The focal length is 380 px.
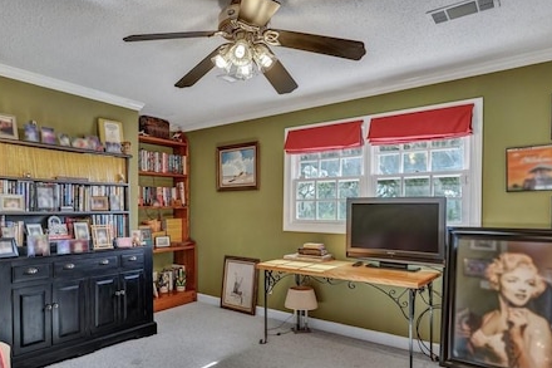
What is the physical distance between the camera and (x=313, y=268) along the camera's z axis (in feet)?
11.0

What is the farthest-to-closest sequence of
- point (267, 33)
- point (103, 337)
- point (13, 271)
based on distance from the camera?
1. point (103, 337)
2. point (13, 271)
3. point (267, 33)

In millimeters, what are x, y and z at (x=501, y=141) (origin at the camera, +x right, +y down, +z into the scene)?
(1783, -326, 3253)

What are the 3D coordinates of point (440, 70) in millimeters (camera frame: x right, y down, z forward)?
(1373, -938, 3436)

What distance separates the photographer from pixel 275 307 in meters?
4.36

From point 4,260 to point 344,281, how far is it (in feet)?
9.93

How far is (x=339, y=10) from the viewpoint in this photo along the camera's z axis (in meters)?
2.38

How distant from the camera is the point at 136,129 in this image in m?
4.23

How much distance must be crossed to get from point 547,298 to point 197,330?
299 cm

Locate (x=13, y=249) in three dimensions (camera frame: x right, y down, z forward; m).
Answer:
(-2.08, 0.52, 2.81)

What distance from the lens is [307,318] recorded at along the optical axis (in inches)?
160

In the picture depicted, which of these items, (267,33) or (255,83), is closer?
(267,33)

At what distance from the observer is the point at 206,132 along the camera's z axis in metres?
5.15

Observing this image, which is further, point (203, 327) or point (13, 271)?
point (203, 327)

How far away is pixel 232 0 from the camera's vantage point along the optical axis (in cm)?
207

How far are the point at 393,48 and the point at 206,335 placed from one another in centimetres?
302

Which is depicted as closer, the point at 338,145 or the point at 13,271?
the point at 13,271

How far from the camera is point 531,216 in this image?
3084mm

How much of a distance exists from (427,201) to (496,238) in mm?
559

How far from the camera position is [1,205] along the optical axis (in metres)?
2.91

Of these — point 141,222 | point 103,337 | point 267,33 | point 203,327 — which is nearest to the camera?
point 267,33

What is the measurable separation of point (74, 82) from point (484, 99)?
3.61 m

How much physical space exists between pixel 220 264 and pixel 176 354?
1799 millimetres
